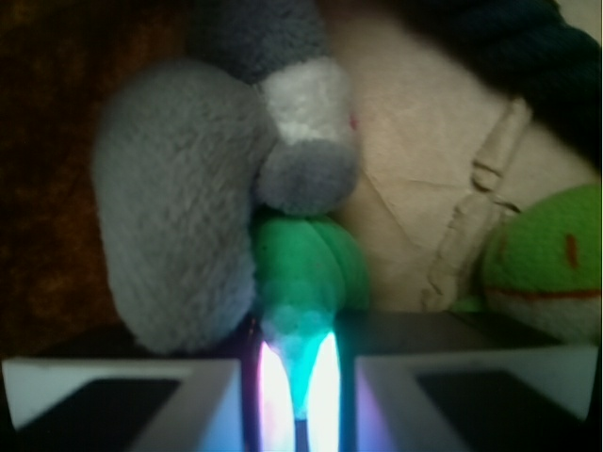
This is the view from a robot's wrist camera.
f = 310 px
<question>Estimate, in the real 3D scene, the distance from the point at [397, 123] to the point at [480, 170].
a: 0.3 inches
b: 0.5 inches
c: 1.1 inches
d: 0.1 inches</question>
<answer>c</answer>
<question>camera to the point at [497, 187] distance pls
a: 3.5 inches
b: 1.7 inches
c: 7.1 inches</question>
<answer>a</answer>
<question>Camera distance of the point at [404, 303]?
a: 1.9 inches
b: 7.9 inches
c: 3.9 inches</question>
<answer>c</answer>
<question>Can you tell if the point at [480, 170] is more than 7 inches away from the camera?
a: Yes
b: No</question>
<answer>b</answer>
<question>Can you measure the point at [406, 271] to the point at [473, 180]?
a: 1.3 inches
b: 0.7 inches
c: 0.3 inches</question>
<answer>a</answer>
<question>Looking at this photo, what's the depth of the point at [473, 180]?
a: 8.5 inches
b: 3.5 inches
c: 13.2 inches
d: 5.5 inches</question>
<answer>b</answer>
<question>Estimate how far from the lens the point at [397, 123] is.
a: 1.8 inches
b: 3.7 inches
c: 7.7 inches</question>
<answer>b</answer>
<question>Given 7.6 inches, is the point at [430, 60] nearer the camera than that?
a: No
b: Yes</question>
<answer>b</answer>
